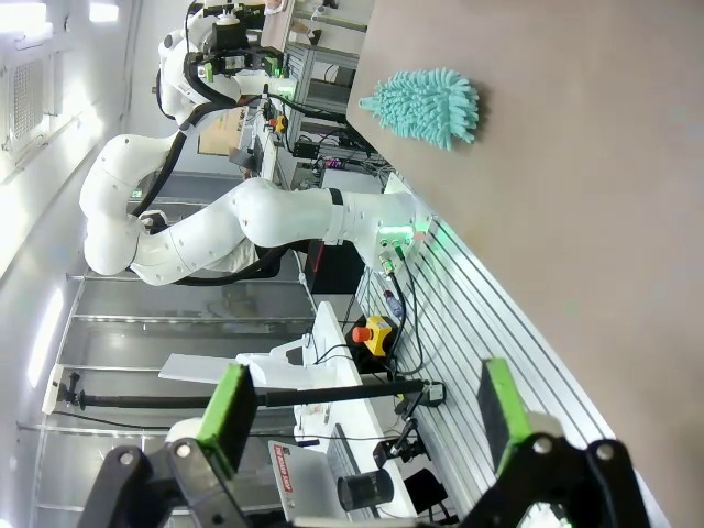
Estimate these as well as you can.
(1) How far away does the spot at pixel <36, 347> sit from the point where this was shot, in cm? Digits only.
Solution: 246.5
(2) Work out how far the spot at pixel <623, 50> is from the camera's viewpoint. Answer in cm. Digits only.
Solution: 27.4
(3) Am I right that the spot at pixel <501, 309> is closer to the camera than the spot at pixel <627, 421>, or not?
Solution: no
